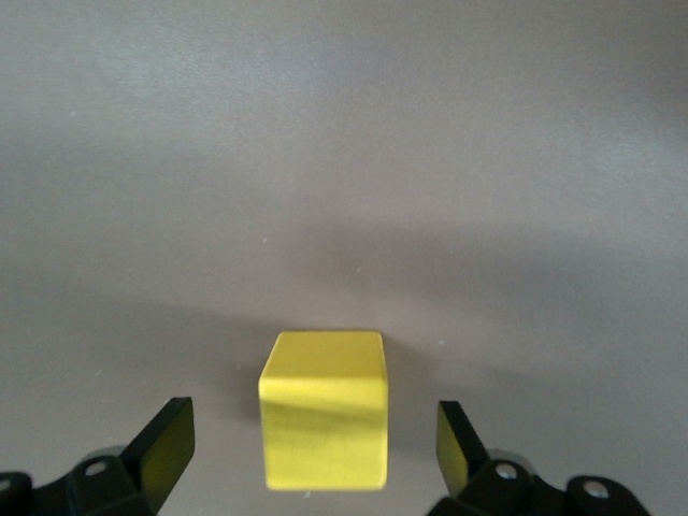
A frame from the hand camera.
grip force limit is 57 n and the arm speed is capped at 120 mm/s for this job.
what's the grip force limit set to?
the grip force limit is 57 n.
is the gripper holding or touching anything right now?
no, the gripper's jaws are open and not touching anything.
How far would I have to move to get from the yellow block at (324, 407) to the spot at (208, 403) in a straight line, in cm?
8.7 centimetres
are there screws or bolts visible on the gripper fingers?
yes, there are some
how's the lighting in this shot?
it's a bit dim and uneven, with soft shadows and faint glare on the grey surface.
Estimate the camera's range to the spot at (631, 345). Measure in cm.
19.7 centimetres
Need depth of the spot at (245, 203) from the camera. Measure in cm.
19.0 centimetres
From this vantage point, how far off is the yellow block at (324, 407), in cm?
15.8 centimetres
